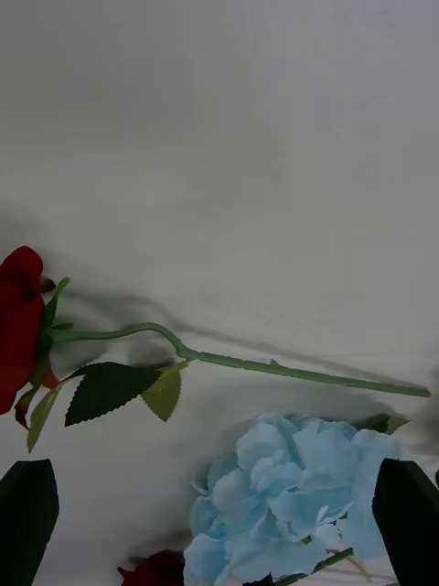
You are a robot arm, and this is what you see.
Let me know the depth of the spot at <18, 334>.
Maybe 16.6cm.

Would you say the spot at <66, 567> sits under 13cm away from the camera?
No

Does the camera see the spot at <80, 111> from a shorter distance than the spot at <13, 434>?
Yes

